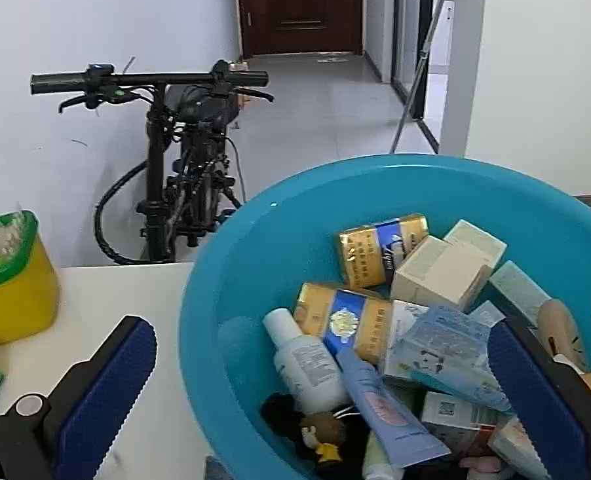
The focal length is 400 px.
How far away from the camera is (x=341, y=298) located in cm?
31.2

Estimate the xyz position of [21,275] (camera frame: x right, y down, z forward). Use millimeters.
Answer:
(-244, 37, 297)

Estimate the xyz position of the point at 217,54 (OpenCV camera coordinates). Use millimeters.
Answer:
(-593, -1359, 2713)

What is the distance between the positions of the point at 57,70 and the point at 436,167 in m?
0.984

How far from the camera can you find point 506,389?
0.095 metres

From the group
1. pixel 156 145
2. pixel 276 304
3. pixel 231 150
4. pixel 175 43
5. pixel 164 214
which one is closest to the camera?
pixel 276 304

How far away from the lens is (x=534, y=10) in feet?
3.490

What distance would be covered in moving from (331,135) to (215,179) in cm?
120.0

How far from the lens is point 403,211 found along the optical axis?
0.375 meters

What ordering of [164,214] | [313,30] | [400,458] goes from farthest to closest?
1. [313,30]
2. [164,214]
3. [400,458]

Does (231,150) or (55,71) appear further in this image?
(231,150)

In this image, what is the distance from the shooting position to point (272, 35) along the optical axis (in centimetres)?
360.6

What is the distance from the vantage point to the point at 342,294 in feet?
1.031

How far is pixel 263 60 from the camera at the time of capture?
12.229 ft

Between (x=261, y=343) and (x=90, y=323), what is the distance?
0.186 m

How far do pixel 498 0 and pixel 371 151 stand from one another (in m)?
1.209

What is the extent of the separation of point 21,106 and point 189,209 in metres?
0.588

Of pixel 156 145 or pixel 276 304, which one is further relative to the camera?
pixel 156 145

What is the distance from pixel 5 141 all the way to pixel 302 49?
11.613 ft

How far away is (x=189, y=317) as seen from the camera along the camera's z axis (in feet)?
0.772

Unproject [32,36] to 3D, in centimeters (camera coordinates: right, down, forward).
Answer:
(-64.3, -46.4, 71.9)

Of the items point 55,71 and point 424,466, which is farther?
point 55,71

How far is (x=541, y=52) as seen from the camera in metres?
1.163
